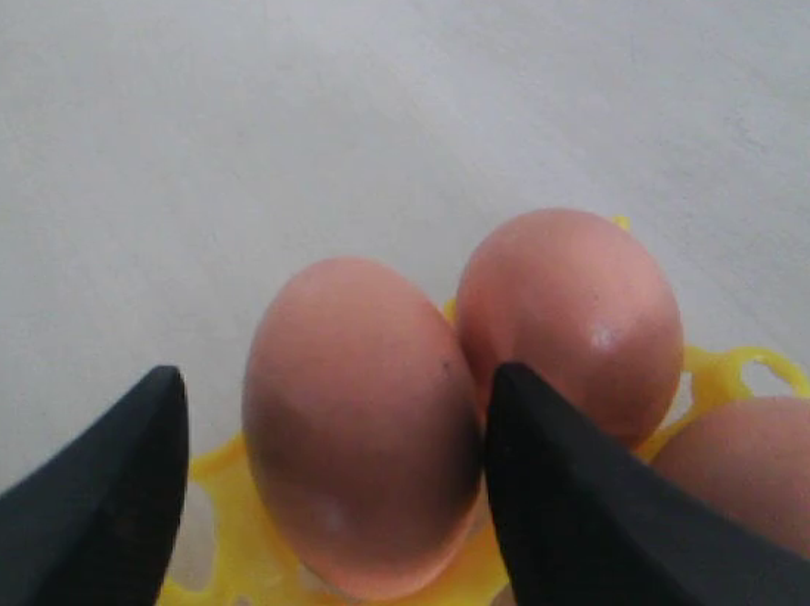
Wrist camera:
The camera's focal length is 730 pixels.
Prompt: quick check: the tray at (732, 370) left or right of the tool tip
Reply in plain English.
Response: The answer is right.

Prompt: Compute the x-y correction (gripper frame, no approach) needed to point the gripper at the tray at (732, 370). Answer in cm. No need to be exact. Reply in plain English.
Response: Go 10 cm to the right and 3 cm down.

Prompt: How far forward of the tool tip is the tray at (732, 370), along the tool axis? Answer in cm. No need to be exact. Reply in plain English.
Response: About 6 cm along the axis.

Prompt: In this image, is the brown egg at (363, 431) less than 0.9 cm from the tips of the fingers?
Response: No.

